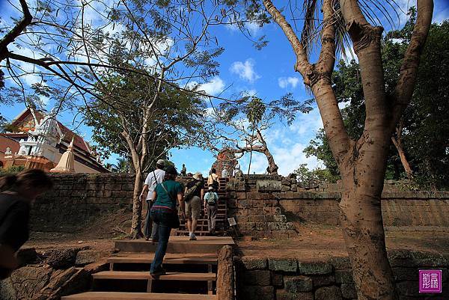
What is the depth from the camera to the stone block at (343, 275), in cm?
394.9
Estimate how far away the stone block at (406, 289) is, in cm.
395.7
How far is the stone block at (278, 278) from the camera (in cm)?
394.5
